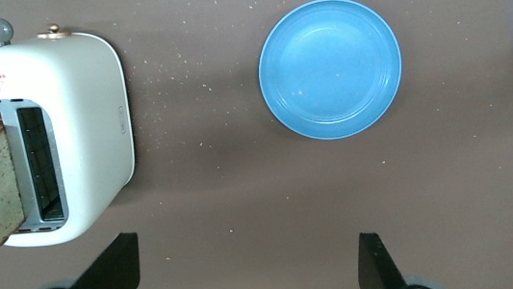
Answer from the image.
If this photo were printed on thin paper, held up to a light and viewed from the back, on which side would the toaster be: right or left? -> Right.
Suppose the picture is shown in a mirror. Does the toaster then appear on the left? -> No.
